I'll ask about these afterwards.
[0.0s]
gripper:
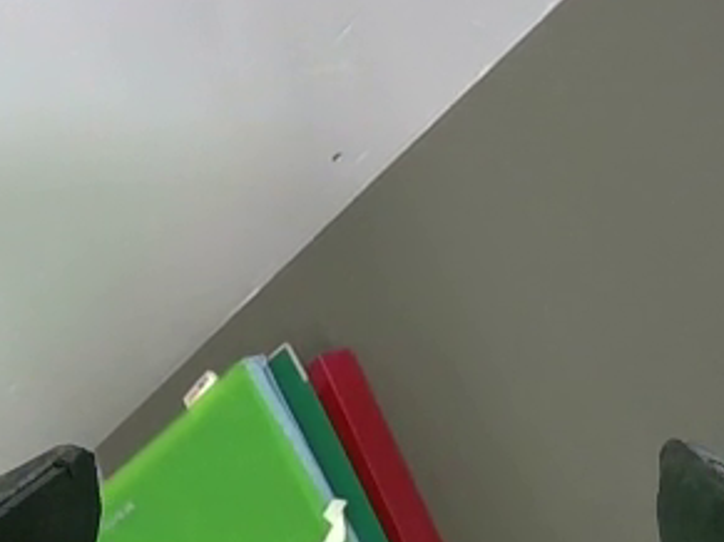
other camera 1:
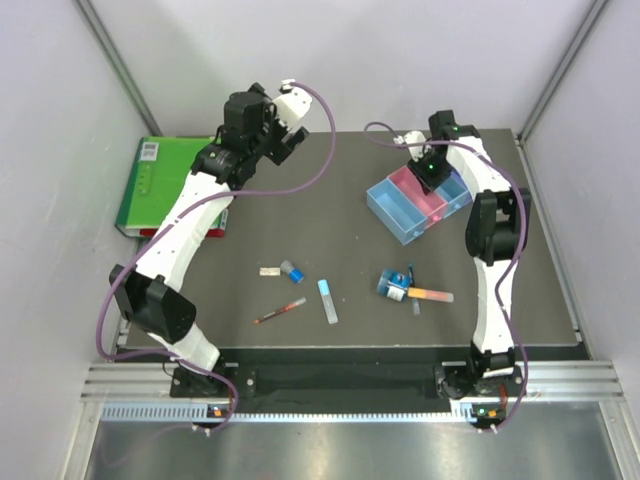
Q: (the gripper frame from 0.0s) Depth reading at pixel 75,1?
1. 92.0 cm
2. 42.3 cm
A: 2. 42.3 cm
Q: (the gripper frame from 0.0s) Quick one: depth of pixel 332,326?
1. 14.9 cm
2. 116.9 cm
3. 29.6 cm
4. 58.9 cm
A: 4. 58.9 cm
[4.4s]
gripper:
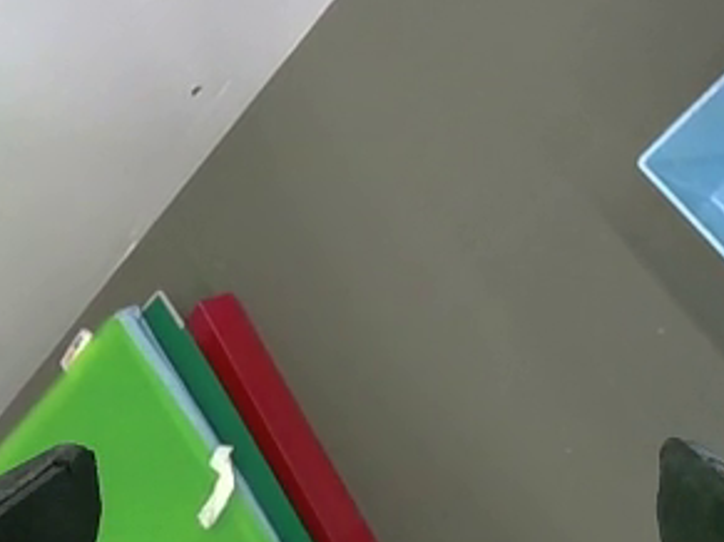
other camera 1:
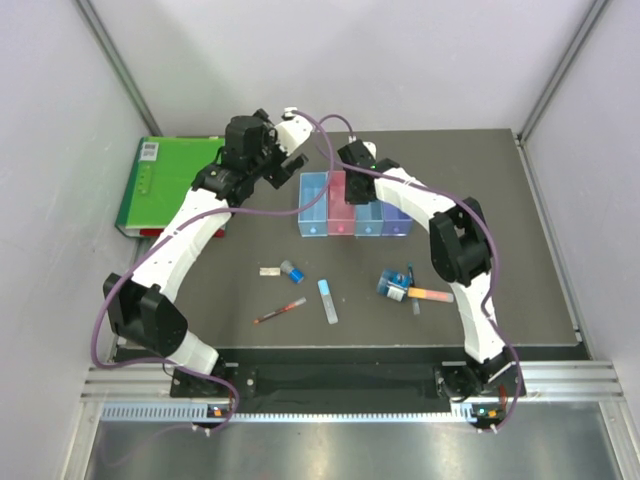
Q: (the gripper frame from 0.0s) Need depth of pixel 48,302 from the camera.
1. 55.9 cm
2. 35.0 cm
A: 1. 55.9 cm
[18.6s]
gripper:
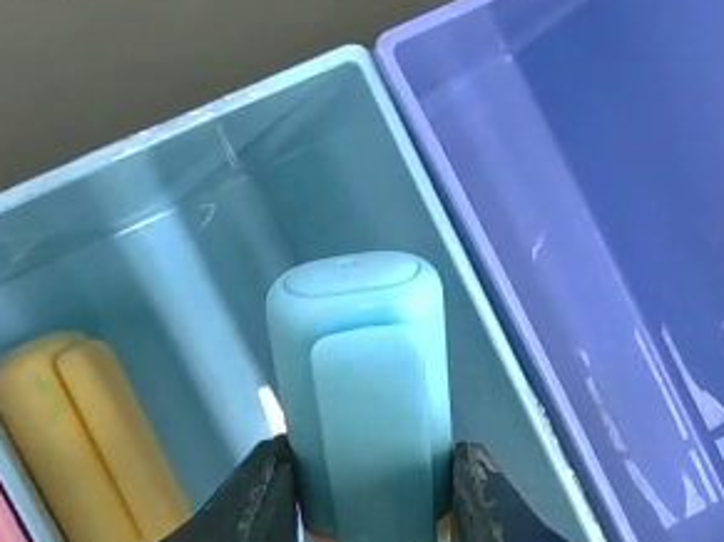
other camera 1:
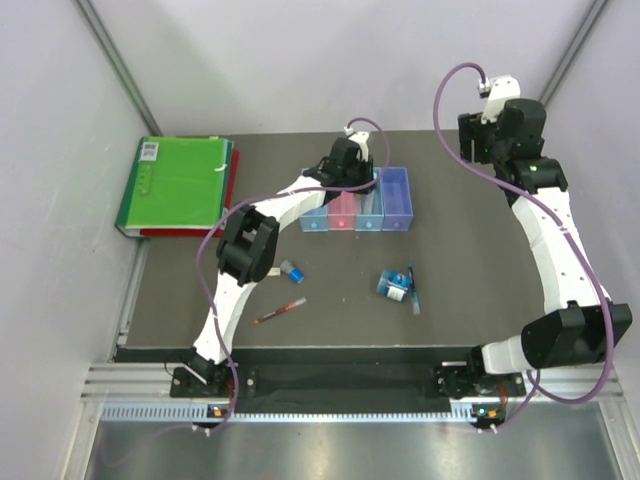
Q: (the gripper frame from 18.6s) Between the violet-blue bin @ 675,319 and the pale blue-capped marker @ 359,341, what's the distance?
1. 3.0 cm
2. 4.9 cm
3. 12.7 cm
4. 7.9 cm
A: 3. 12.7 cm
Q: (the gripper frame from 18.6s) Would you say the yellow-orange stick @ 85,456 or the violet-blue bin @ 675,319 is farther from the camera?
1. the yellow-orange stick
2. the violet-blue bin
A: 2. the violet-blue bin
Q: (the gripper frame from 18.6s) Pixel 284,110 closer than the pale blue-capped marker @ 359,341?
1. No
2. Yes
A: 1. No
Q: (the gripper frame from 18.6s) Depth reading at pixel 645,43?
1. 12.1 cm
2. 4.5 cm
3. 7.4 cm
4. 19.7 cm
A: 4. 19.7 cm
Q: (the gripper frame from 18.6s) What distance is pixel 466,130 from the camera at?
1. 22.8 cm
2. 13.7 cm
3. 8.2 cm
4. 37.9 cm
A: 1. 22.8 cm
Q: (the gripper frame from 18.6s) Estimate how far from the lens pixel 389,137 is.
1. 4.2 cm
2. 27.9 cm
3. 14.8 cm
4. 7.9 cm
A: 3. 14.8 cm
